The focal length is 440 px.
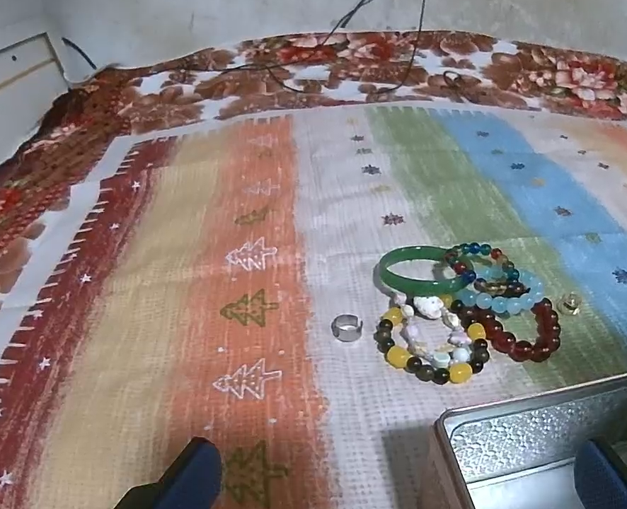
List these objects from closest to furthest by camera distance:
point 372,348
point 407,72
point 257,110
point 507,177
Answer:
point 372,348 < point 507,177 < point 257,110 < point 407,72

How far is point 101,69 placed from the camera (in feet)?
3.25

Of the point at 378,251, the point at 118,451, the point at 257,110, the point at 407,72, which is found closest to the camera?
the point at 118,451

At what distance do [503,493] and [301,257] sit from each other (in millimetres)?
243

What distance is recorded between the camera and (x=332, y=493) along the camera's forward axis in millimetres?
187

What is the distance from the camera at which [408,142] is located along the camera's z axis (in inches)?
22.57

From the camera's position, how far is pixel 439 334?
0.924 ft

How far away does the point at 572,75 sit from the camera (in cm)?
85.0

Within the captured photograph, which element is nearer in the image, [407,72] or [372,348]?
[372,348]

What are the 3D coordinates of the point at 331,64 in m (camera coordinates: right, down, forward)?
(0.024, -0.426, 0.909)

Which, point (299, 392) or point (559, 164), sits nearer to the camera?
point (299, 392)

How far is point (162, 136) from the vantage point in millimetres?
677

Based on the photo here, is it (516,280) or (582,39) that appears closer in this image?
(516,280)

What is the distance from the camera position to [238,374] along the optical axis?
262 mm

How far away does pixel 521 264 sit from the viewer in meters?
0.34

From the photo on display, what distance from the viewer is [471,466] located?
0.17 m

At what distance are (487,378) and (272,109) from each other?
23.88 inches

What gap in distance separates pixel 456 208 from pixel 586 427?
28.6 cm

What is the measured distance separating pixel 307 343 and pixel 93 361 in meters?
0.16

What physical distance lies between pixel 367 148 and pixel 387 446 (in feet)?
1.39

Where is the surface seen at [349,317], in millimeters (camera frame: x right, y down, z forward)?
(25, 44, 298)

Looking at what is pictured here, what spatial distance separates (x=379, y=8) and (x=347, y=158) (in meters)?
0.68

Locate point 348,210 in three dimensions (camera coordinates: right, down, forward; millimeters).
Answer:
(34, -44, 427)
